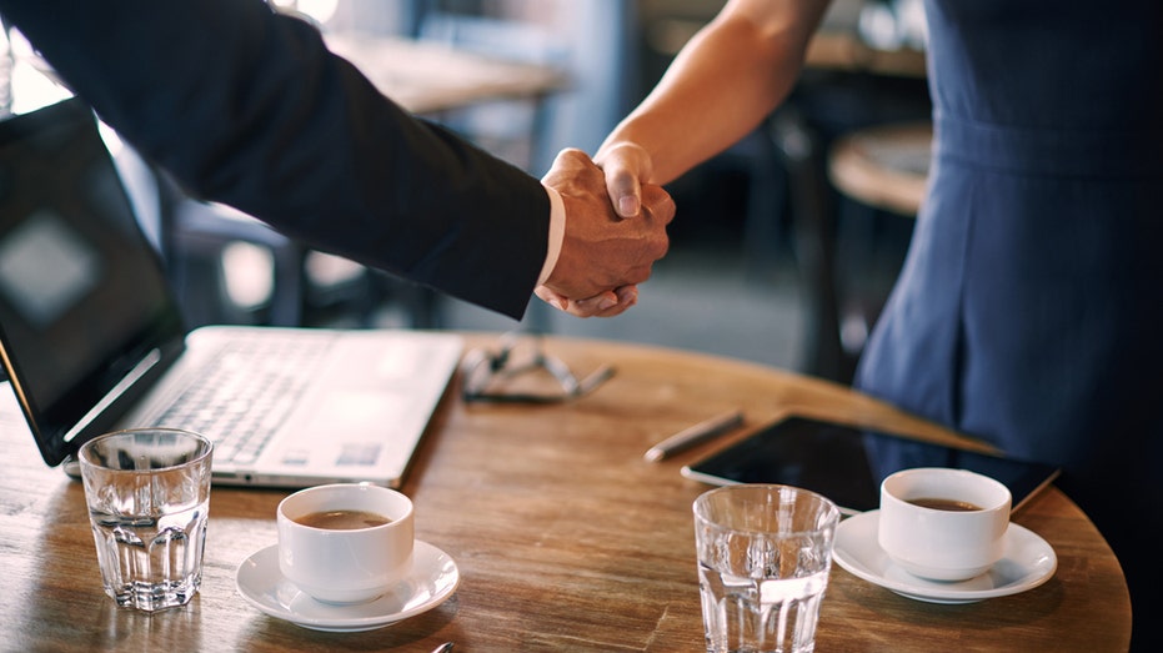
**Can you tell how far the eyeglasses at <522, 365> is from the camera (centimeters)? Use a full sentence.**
The eyeglasses at <522, 365> has a depth from the camera of 159 centimeters.

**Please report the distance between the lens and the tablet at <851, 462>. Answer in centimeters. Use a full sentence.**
Seen from the camera, the tablet at <851, 462> lies at a depth of 138 centimeters.

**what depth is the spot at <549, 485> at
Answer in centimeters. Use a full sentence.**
The distance from the camera to the spot at <549, 485> is 135 centimeters.

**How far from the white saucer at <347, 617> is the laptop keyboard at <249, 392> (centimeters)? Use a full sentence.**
Measured in 3D, the distance from the laptop keyboard at <249, 392> to the white saucer at <347, 617> is 42 centimeters.

